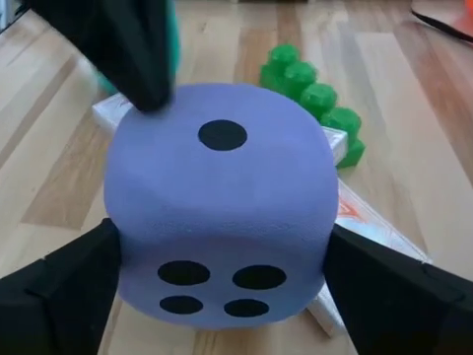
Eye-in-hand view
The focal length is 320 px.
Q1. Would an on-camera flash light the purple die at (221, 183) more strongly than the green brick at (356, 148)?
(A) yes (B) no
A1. (A)

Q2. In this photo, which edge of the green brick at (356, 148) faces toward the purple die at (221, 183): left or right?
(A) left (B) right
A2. (A)

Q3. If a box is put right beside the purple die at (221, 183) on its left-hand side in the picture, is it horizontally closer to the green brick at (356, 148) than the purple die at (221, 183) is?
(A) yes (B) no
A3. (B)

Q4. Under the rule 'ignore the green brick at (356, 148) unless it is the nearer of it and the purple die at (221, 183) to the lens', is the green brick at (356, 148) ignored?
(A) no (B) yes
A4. (B)

